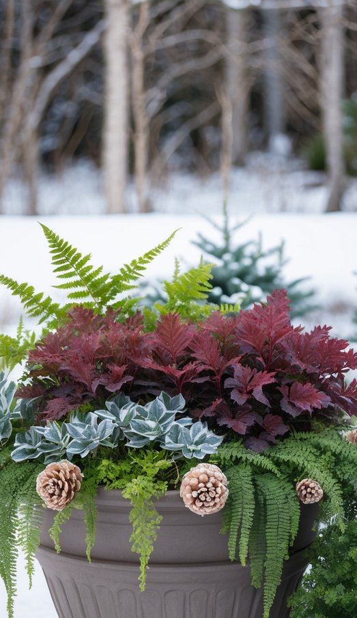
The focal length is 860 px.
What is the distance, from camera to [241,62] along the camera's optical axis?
13399mm

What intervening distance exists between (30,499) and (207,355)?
522 millimetres

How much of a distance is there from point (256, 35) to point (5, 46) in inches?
259

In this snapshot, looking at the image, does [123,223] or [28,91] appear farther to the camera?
[28,91]

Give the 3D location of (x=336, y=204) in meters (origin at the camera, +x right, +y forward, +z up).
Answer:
(2.03, 11.13, 1.34)

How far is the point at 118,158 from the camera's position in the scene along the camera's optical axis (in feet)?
34.4

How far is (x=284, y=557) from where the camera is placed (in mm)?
1925

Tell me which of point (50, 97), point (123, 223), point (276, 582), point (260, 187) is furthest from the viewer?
point (50, 97)

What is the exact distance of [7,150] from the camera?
38.0 feet

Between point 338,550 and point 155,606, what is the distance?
441 millimetres

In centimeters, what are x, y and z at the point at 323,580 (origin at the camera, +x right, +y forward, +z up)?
(34, 195, -63)

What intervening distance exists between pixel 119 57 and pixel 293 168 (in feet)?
19.2

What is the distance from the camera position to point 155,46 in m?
12.7

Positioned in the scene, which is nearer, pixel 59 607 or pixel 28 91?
pixel 59 607

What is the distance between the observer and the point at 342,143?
36.3 feet

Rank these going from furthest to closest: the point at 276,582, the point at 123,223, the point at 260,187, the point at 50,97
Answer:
the point at 50,97
the point at 260,187
the point at 123,223
the point at 276,582

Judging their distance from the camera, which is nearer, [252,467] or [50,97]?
[252,467]

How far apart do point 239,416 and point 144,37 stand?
14412 mm

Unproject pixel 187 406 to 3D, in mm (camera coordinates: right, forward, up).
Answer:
(22, 2132, -244)

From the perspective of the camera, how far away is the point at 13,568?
6.54 feet

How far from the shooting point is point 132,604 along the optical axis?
1948mm

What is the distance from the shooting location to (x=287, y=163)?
1554 cm

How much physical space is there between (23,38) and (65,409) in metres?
11.1
